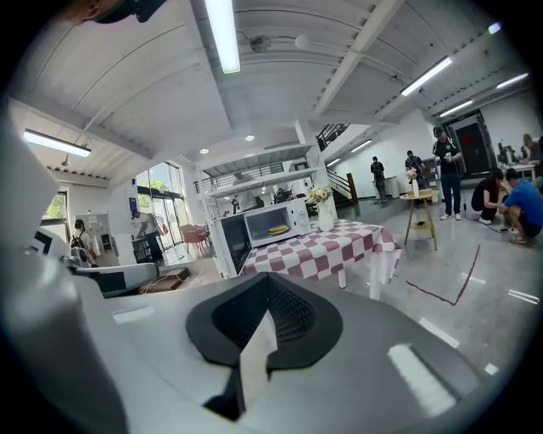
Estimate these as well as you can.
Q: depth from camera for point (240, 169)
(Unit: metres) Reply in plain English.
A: Point (240, 169) appears at a camera distance of 2.35 meters.
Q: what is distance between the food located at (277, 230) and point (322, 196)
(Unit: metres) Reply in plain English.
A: The direct distance between the food located at (277, 230) and point (322, 196) works out to 0.38 meters.
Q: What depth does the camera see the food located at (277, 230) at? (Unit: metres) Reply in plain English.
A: Along the camera's viewing axis, the food located at (277, 230) is 0.88 meters out.
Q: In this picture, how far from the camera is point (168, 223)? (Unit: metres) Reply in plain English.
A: Looking through the camera, point (168, 223) is about 4.36 meters away.
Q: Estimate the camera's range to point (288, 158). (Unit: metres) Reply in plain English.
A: In camera coordinates, point (288, 158) has a depth of 2.40 meters.
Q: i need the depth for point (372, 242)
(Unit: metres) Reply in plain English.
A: Point (372, 242) has a depth from the camera of 0.58 meters.
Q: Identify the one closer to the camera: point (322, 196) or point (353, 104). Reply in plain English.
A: In the comparison between point (322, 196) and point (353, 104), the closer to the camera is point (322, 196).
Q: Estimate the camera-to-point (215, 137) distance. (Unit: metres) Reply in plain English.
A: From the viewpoint of this photo, point (215, 137) is 2.31 meters away.
